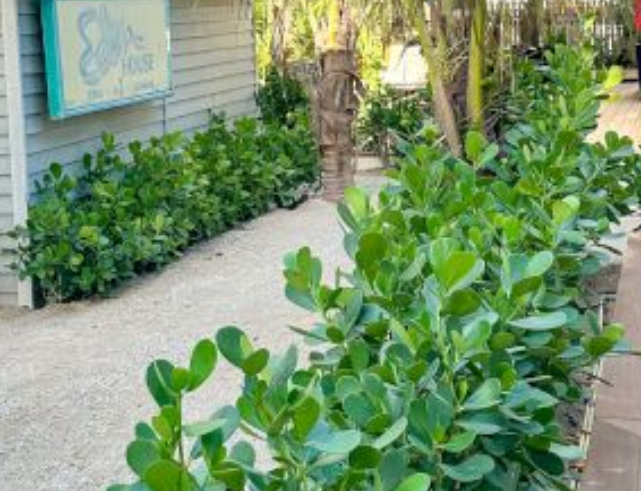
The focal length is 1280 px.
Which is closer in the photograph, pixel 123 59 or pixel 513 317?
pixel 513 317

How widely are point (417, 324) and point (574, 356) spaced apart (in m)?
0.66

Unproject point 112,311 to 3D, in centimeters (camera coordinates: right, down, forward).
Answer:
(-119, 37, 735)

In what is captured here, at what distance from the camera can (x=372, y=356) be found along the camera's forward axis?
2507mm

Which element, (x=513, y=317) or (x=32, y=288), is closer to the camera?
(x=513, y=317)

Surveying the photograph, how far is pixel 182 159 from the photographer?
9252 millimetres

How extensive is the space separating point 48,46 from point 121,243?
127 centimetres

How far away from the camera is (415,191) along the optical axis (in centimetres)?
351

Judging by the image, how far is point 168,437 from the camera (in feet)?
5.71

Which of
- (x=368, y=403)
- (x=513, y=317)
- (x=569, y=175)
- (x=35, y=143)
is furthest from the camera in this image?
(x=35, y=143)

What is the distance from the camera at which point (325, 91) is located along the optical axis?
1012 cm

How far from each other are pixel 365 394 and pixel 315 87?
8353mm

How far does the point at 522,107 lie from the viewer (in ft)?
20.4

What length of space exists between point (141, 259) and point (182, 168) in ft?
4.12

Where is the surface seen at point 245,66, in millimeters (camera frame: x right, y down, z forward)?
(-689, -1648, 11700)

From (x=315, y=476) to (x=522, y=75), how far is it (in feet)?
17.2

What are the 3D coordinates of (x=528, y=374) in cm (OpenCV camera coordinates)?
(44, 27, 273)

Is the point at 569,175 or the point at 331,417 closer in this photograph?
the point at 331,417

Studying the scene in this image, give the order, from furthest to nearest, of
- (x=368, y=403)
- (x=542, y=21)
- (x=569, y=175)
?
(x=542, y=21) > (x=569, y=175) > (x=368, y=403)

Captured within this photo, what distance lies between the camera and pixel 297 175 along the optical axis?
11057 mm

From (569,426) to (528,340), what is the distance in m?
1.32

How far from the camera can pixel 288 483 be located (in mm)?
1858

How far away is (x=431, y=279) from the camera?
239 cm
